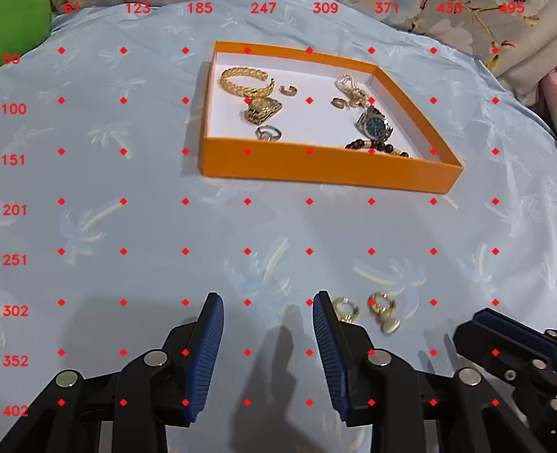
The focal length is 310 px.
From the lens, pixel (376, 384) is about 7.1 cm away.
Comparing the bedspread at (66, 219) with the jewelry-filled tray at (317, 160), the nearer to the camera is the bedspread.
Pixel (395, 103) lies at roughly 31.1 cm from the camera.
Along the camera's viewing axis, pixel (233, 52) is 30.9 cm out.
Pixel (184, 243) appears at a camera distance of 16.1 cm.
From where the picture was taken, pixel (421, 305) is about 16.4 cm away.
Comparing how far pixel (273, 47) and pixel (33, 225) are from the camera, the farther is pixel (273, 47).
